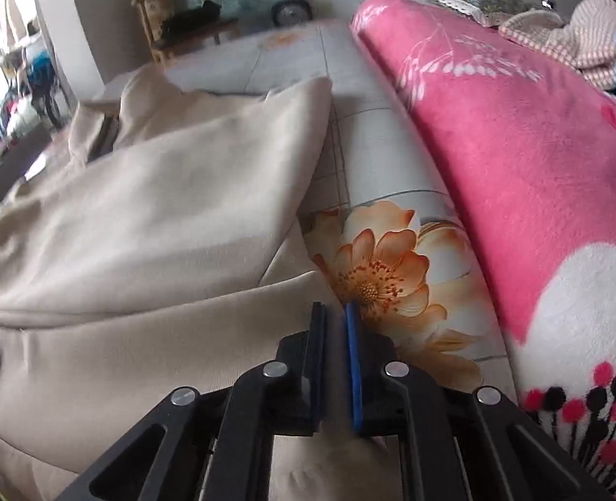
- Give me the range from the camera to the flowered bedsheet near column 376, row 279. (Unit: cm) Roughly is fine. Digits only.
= 13
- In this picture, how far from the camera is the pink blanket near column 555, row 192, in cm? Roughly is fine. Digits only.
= 12
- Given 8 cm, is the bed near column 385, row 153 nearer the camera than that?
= no
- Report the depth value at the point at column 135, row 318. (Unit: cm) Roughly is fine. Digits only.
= 12
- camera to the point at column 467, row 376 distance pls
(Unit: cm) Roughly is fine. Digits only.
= 9
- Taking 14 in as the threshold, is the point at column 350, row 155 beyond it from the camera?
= no
